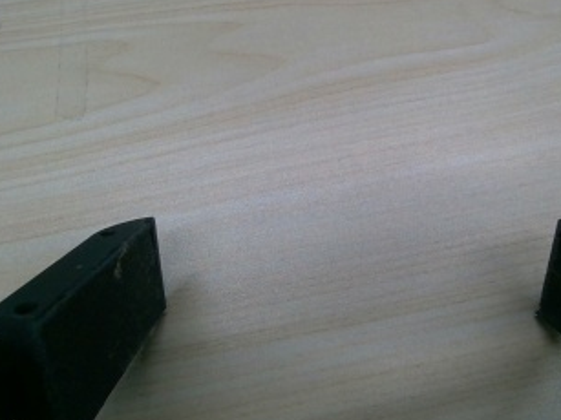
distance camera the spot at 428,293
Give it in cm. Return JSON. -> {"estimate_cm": 9.8}
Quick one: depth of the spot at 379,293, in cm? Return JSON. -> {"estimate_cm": 10.0}
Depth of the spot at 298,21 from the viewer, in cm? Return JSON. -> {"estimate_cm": 14.6}
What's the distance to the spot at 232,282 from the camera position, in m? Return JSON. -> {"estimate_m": 0.105}
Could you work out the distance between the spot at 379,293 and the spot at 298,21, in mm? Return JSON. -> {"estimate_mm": 104}
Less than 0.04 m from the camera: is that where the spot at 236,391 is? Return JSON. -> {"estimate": false}
